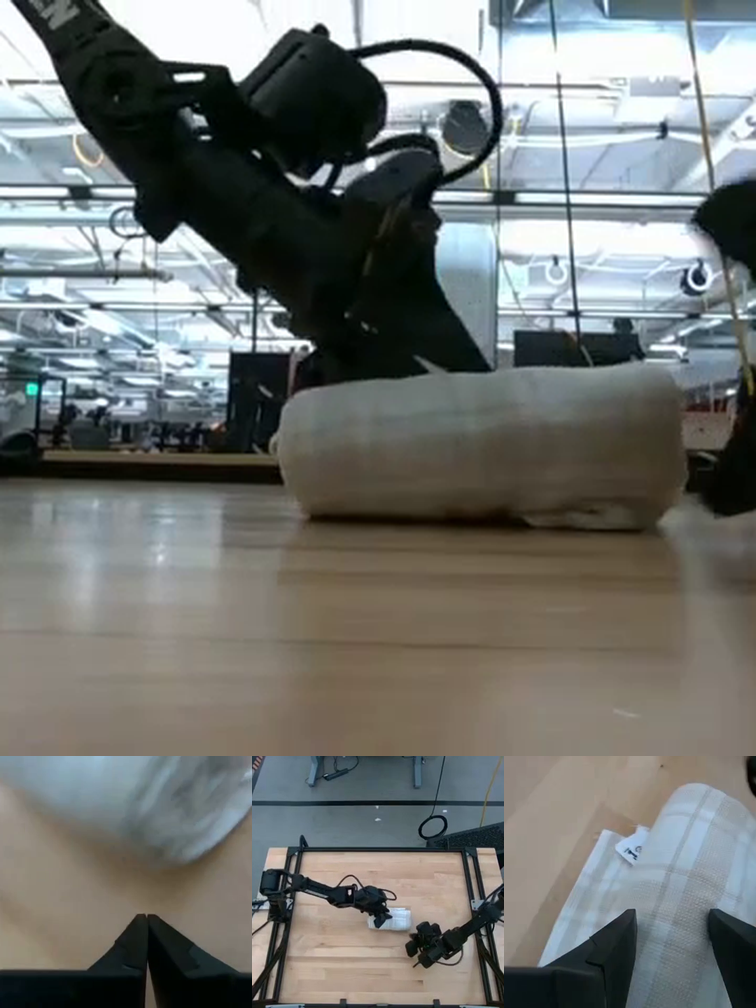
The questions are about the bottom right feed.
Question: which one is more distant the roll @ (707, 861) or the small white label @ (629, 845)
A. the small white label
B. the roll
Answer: A. the small white label

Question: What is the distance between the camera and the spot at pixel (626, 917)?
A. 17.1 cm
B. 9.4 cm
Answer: B. 9.4 cm

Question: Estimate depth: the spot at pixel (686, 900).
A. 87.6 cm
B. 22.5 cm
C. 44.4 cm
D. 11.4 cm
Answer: D. 11.4 cm

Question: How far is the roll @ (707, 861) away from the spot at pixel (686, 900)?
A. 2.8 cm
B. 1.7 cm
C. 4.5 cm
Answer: A. 2.8 cm

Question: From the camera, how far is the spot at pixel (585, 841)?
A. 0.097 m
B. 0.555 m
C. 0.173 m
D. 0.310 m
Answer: C. 0.173 m

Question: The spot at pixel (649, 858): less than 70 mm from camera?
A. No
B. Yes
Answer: A. No

